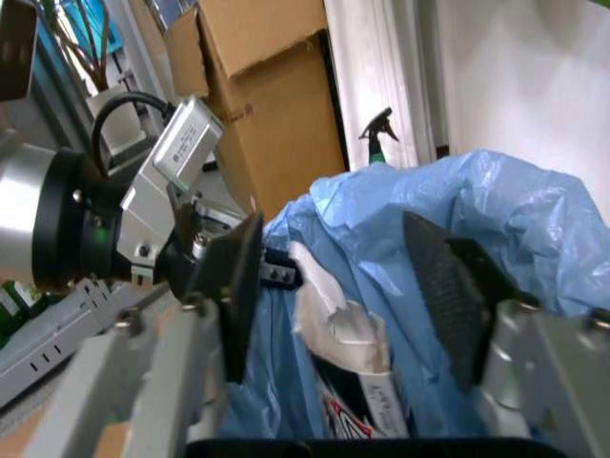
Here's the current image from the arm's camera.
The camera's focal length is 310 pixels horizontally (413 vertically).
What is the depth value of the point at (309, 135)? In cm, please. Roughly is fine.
101

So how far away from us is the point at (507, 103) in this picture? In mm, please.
522

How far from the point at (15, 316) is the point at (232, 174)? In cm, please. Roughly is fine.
71

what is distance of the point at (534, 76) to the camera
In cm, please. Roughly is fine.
48

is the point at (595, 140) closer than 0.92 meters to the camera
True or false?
true

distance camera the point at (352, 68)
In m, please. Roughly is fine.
0.83

